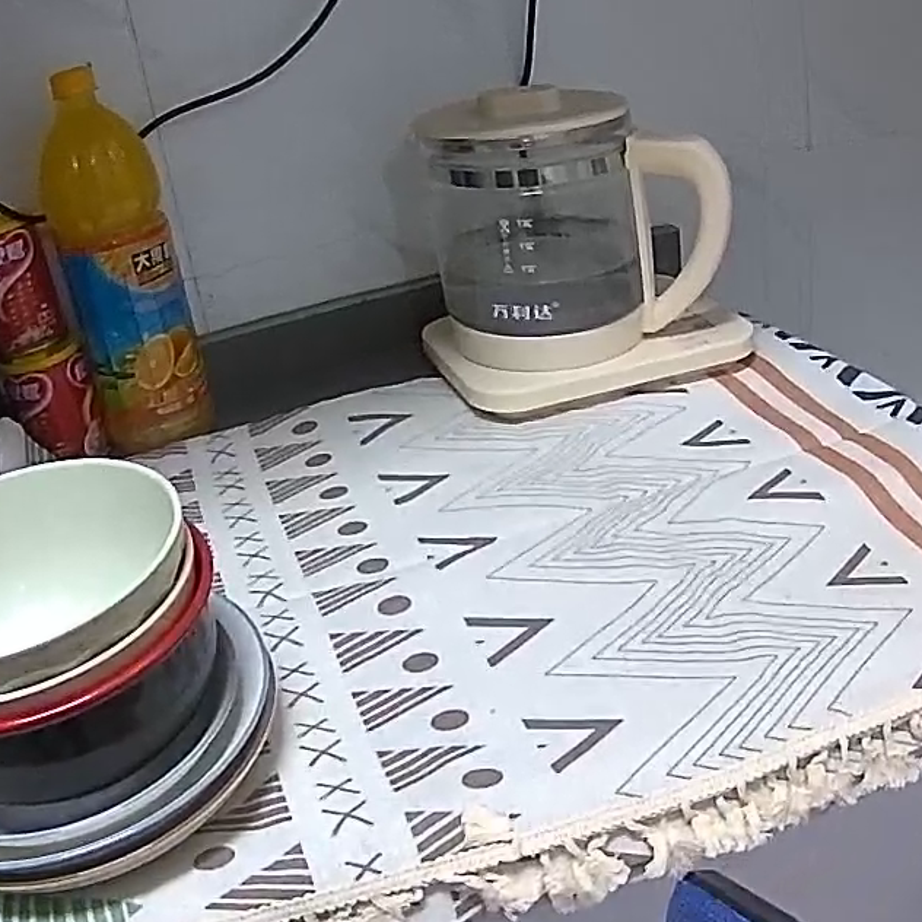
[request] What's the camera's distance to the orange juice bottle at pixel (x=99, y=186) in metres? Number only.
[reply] 0.660
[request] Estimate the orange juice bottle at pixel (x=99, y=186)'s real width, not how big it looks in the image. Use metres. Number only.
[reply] 0.076
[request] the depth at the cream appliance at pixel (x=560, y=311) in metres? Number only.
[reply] 0.679
